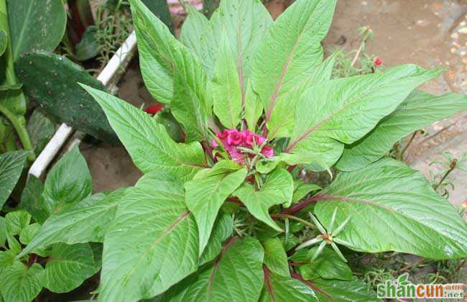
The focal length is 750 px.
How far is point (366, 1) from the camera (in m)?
1.012
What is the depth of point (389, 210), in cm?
62.6
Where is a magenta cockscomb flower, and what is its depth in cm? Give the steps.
Location: (242, 142)
Endpoints: (213, 139), (273, 150)
Span in pixels = sqrt((273 - 213)**2 + (150 - 139)**2) = 61 px
Actual span ~ 5.5 cm
Depth = focal length * actual span / span in pixels = 750 * 5.5 / 61 = 67.6 cm
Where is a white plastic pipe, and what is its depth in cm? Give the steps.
Location: (68, 129)
Endpoints: (34, 174), (136, 36)
Span in pixels = sqrt((136 - 34)**2 + (174 - 36)**2) = 172 px
Actual span ~ 20.0 cm
Depth = focal length * actual span / span in pixels = 750 * 20.0 / 172 = 87.2 cm
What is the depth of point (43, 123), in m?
0.897
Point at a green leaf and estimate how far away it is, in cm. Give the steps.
Location: (346, 112)
Endpoints: (281, 155), (440, 70)
Span in pixels = sqrt((440 - 281)**2 + (155 - 70)**2) = 180 px
Actual span ~ 15.5 cm
Depth = focal length * actual span / span in pixels = 750 * 15.5 / 180 = 64.6 cm
